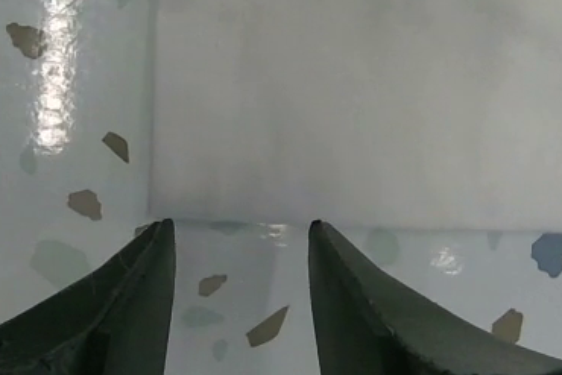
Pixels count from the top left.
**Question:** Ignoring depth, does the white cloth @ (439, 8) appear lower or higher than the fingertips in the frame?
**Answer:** The white cloth @ (439, 8) is higher in the frame.

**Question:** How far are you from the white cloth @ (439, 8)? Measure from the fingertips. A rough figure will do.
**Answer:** That's about 8 cm.

